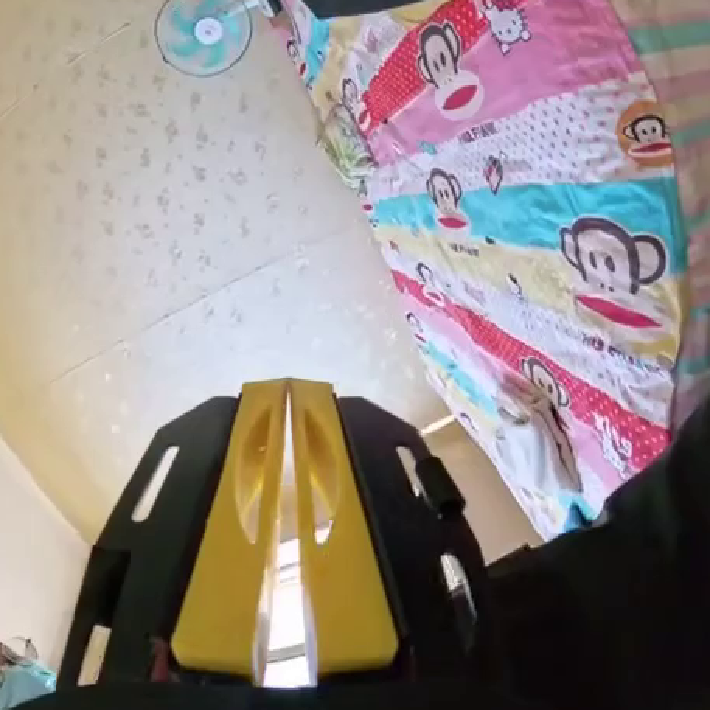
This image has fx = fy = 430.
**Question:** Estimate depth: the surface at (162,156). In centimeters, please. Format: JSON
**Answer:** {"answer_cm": 179.0}

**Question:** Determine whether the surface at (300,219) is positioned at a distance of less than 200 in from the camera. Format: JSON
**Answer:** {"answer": true}

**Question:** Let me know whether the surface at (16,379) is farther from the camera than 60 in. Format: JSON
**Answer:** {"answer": true}

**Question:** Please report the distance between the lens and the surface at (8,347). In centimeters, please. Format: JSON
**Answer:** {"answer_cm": 194.6}

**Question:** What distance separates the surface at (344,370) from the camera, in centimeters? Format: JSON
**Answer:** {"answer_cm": 234.9}

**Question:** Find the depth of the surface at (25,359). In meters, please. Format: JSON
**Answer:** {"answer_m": 1.995}

